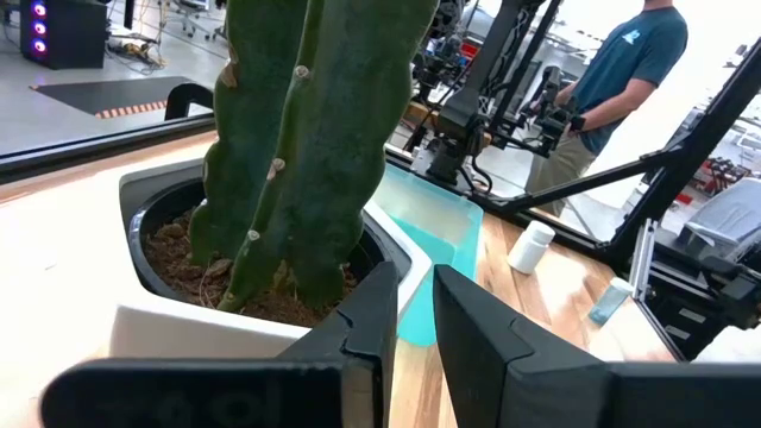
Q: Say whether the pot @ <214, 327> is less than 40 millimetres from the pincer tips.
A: No
